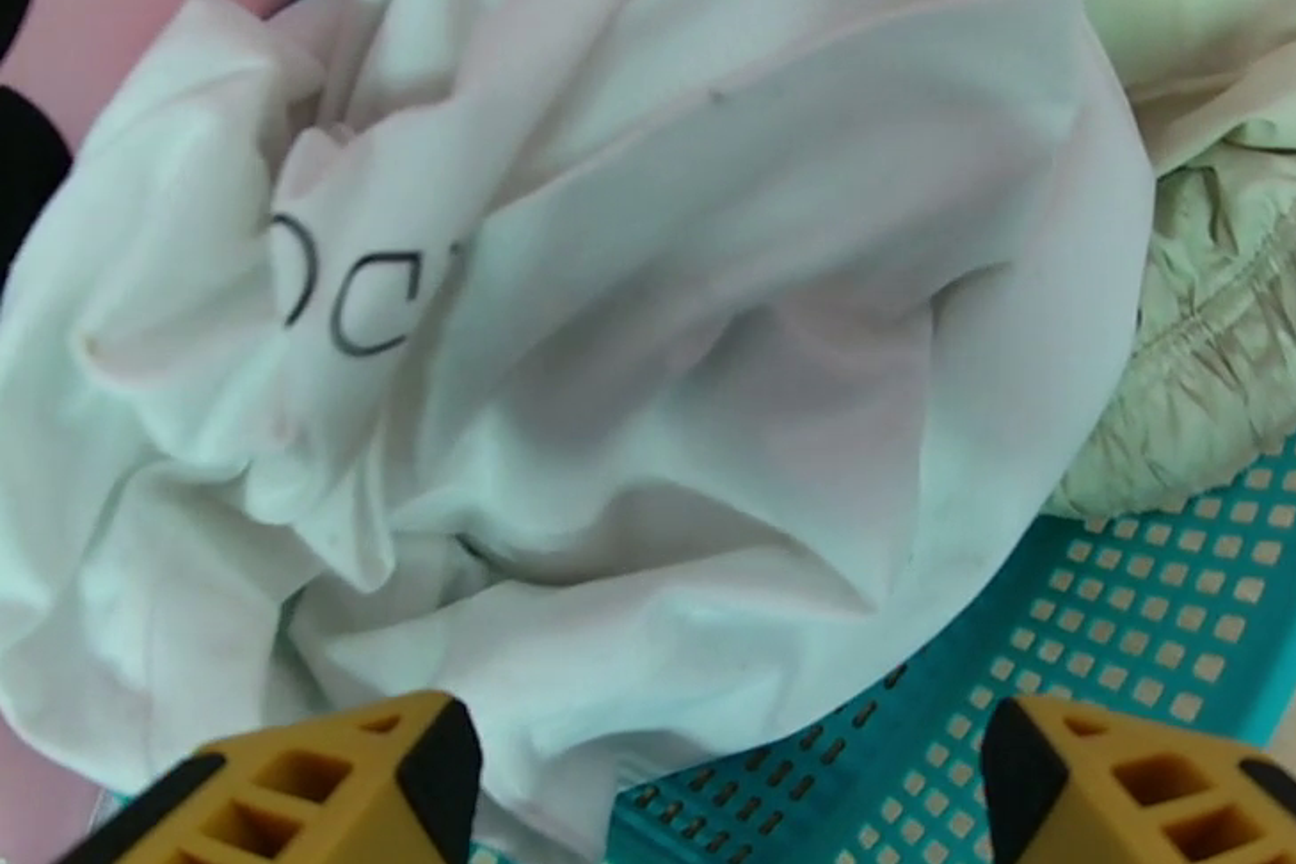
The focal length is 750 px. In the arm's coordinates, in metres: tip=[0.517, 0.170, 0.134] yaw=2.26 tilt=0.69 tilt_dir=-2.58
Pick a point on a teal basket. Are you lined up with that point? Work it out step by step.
Teal basket: at (1183, 616)
Spot straight below the gripper: (698, 654)
Offset right in the image ≈ 0.117 m
Offset up in the image ≈ 0.001 m
Image right, in the arm's axes = (cos(yaw), sin(yaw)) = (cos(2.26), sin(2.26)) = (-0.636, 0.772)
Image up, in the arm's axes = (-sin(yaw), cos(yaw)) = (-0.772, -0.636)
Move = offset right × image right + offset up × image up = 0.117 × (-0.636, 0.772) + 0.001 × (-0.772, -0.636) = (-0.075, 0.090) m
Target = tip + move = (0.517, 0.170) + (-0.075, 0.090) = (0.442, 0.260) m
Distance to move = √((-0.075)² + 0.090²) = 0.117 m
Lined up (within 0.02 m)? 0.117 ≥ 0.02, so no
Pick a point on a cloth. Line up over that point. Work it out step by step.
Cloth: at (536, 328)
Spot straight below the gripper: (698, 654)
Offset right in the image ≈ -0.030 m
Offset up in the image ≈ 0.060 m
Image right, in the arm's axes = (cos(yaw), sin(yaw)) = (cos(2.26), sin(2.26)) = (-0.636, 0.772)
Image up, in the arm's axes = (-sin(yaw), cos(yaw)) = (-0.772, -0.636)
Move = offset right × image right + offset up × image up = -0.030 × (-0.636, 0.772) + 0.060 × (-0.772, -0.636) = (-0.027, -0.061) m
Target = tip + move = (0.517, 0.170) + (-0.027, -0.061) = (0.490, 0.109) m
Distance to move = √((-0.027)² + (-0.061)²) = 0.067 m
Already lined up (within 0.02 m)? 0.067 ≥ 0.02, so no
